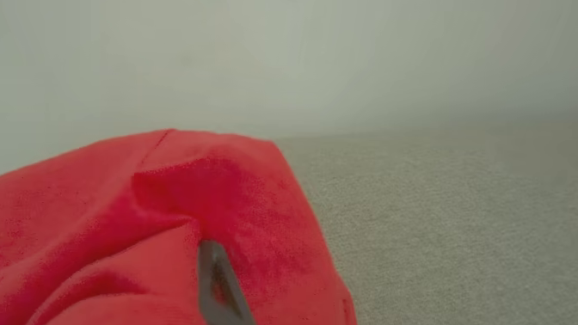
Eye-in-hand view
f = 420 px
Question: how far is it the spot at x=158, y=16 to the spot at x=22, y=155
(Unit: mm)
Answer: 180 mm

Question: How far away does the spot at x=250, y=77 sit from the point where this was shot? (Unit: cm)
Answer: 40.7 cm

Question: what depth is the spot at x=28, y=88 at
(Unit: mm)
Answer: 336 mm

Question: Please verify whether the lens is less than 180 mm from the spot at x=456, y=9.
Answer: Nope

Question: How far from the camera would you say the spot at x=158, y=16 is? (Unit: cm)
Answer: 34.7 cm

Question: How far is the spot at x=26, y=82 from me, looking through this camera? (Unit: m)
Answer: 0.333 m

